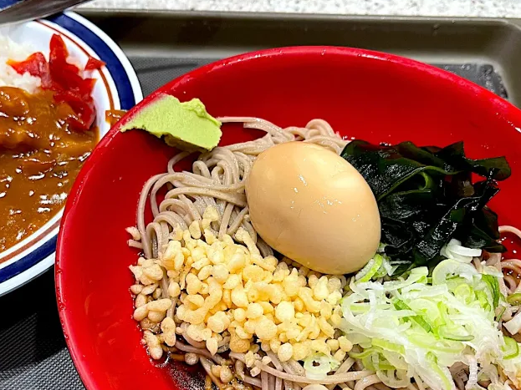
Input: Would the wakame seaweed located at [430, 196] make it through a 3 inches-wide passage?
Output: Yes.
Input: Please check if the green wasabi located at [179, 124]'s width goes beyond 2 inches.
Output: No.
